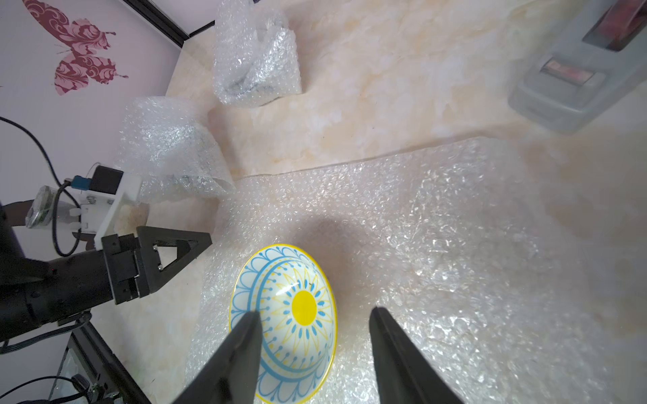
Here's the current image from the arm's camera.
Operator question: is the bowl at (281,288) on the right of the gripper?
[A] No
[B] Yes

A

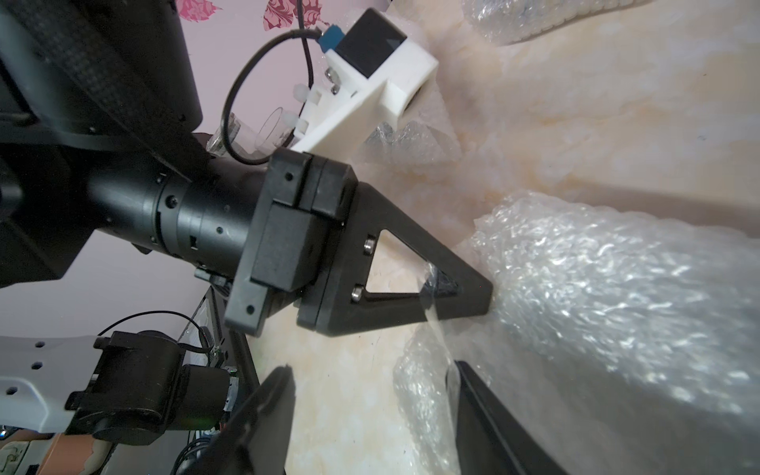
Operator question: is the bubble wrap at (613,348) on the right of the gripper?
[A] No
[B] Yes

B

